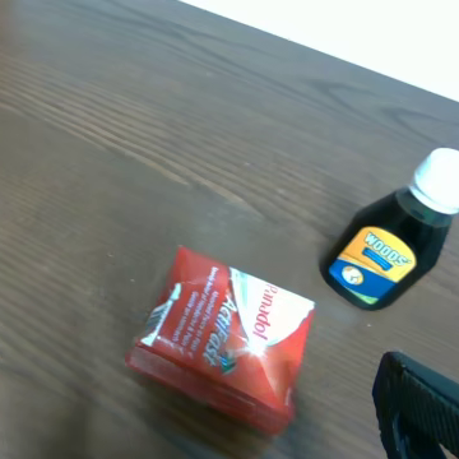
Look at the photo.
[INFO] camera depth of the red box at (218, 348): 0.20 m
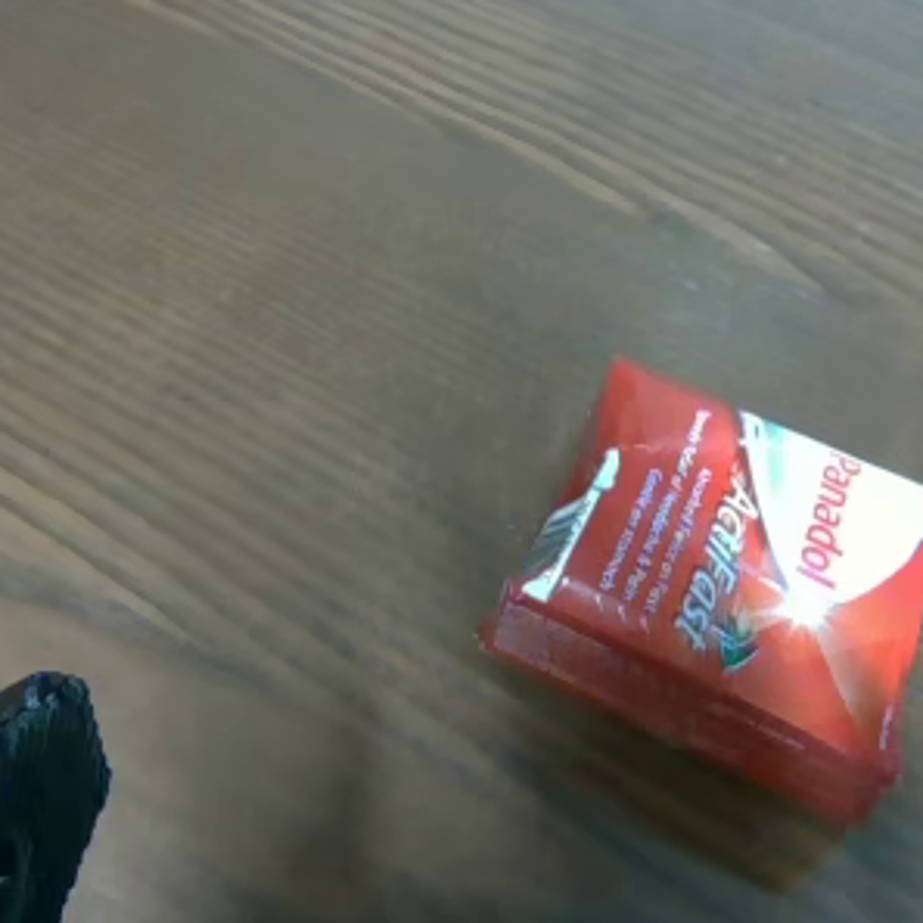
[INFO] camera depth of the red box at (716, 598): 0.20 m
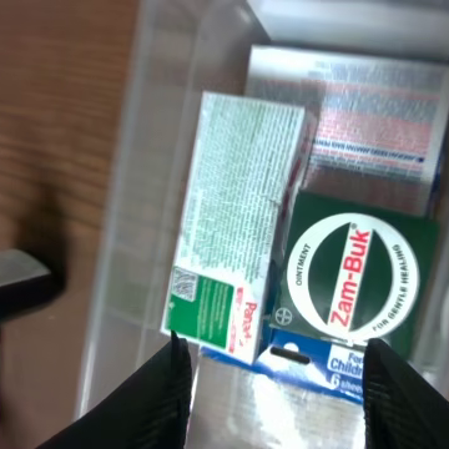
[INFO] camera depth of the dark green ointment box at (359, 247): 0.17 m
